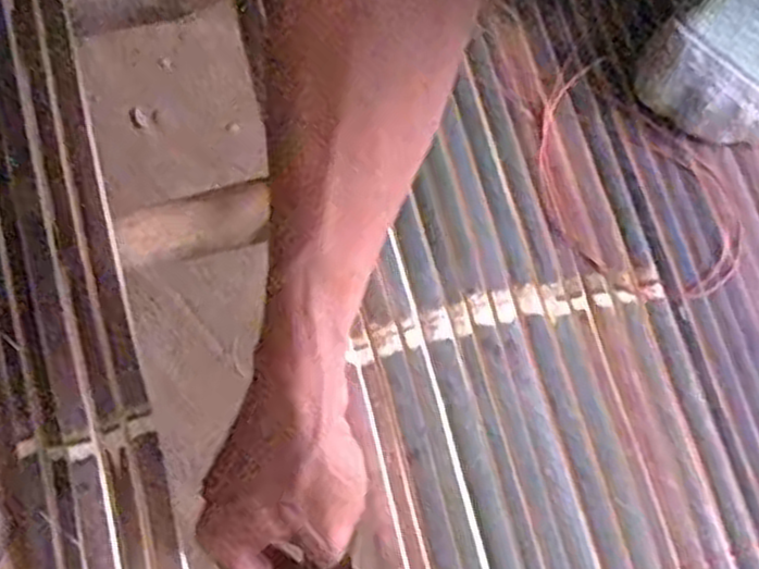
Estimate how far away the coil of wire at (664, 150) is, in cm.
45.7
